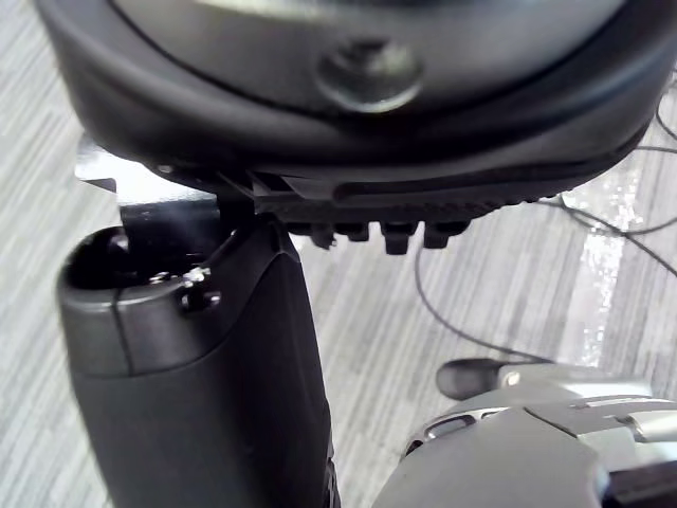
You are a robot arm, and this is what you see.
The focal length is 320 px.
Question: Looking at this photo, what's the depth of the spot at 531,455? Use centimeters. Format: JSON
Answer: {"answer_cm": 16.9}

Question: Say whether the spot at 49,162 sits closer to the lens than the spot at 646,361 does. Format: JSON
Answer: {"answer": false}

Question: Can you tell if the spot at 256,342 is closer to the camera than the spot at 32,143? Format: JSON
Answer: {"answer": true}

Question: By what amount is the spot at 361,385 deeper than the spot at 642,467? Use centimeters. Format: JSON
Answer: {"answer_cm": 45.9}

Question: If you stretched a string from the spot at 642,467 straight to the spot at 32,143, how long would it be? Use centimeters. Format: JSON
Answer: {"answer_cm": 137.0}

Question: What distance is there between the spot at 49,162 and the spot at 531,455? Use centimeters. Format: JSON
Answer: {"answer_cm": 122.5}

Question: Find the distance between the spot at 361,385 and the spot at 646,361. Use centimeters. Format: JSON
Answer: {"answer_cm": 51.9}

